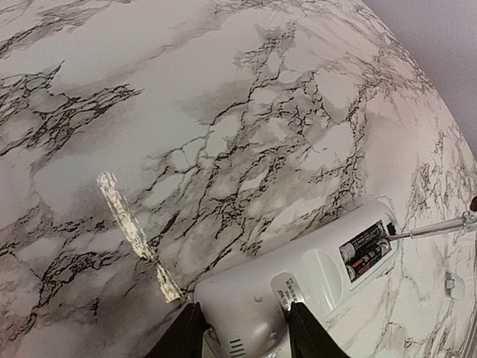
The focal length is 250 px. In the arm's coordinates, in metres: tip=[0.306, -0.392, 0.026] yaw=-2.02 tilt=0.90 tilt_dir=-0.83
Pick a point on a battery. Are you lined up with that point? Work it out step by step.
Battery: pixel (367, 257)
Spot straight below the gripper: (245, 314)
Error right in the picture: about 0.074 m
Error up in the picture: about 0.022 m
Picture right, in the arm's axes = (cos(yaw), sin(yaw)) = (cos(-2.02), sin(-2.02)) = (-0.434, -0.901)
Picture up, in the arm's axes = (-sin(yaw), cos(yaw)) = (0.901, -0.434)
Move = error right * picture right + error up * picture up = 0.074 * (-0.434, -0.901) + 0.022 * (0.901, -0.434) = (-0.012, -0.076) m
Goal = tip + move = (0.306, -0.392) + (-0.012, -0.076) = (0.294, -0.468) m
Length of the move = sqrt((-0.012)^2 + (-0.076)^2) = 0.077 m
Lined up (within 0.02 m)? 0.077 >= 0.02, so no
